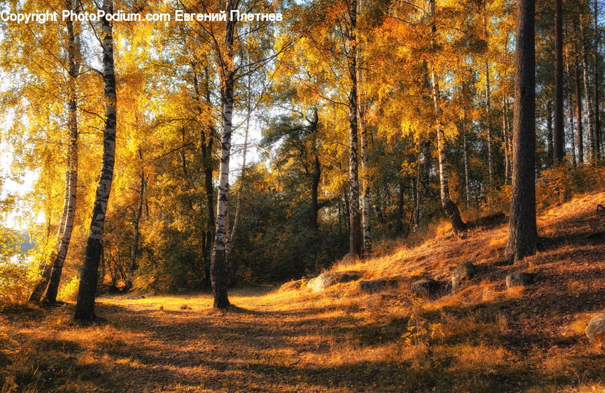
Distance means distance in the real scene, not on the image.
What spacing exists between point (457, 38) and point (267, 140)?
13240 mm

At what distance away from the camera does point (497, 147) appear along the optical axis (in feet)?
88.0

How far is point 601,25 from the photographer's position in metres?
17.3

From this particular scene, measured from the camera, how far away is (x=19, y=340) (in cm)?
555

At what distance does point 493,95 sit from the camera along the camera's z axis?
60.4 feet

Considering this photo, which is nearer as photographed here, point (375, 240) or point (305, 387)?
point (305, 387)

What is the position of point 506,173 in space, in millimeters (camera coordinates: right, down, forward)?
(12028, -1367, 18109)

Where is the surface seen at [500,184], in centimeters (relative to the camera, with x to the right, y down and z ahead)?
(1408, -84, 2184)

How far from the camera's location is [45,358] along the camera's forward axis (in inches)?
192

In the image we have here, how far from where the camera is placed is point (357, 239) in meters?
13.0

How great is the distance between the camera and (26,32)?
8859 mm

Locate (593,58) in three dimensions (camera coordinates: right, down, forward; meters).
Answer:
(20.52, -9.68, 21.62)

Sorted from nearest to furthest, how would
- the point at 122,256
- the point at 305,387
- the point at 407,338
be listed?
the point at 305,387 → the point at 407,338 → the point at 122,256

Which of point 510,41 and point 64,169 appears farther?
point 510,41

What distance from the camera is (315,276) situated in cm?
1523

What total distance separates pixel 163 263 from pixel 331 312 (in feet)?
41.3

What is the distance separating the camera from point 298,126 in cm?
2205

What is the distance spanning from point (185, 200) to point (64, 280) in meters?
17.1

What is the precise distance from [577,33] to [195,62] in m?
19.1

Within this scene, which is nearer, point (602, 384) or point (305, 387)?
point (602, 384)

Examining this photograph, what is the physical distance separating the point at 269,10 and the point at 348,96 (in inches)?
168

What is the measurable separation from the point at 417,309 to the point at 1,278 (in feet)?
30.8

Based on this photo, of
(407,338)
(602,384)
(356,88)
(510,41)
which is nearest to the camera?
(602,384)
